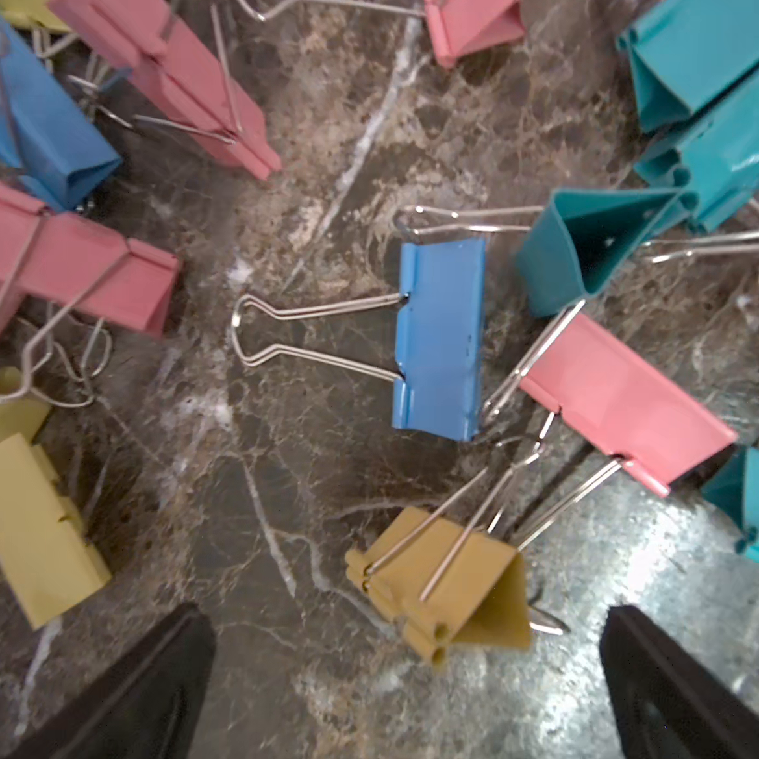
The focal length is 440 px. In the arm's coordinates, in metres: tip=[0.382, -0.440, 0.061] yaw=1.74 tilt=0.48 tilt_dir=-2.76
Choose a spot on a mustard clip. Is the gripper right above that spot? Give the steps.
Mustard clip: pixel (444, 577)
Going straight down, the gripper lands at: (414, 586)
Error right in the image: about 0.007 m
Error up in the image: about 0.002 m
Image right, in the arm's axes = (cos(yaw), sin(yaw)) = (cos(1.74), sin(1.74)) = (-0.168, 0.986)
Image up, in the arm's axes = (-sin(yaw), cos(yaw)) = (-0.986, -0.168)
Move = error right * image right + error up * image up = 0.007 * (-0.168, 0.986) + 0.002 * (-0.986, -0.168) = (-0.003, 0.007) m
New position = tip + move = (0.382, -0.440) + (-0.003, 0.007) = (0.379, -0.433) m
Distance to move = sqrt((-0.003)^2 + 0.007^2) = 0.008 m
Lined up (within 0.02 m)? 0.008 < 0.02, so yes
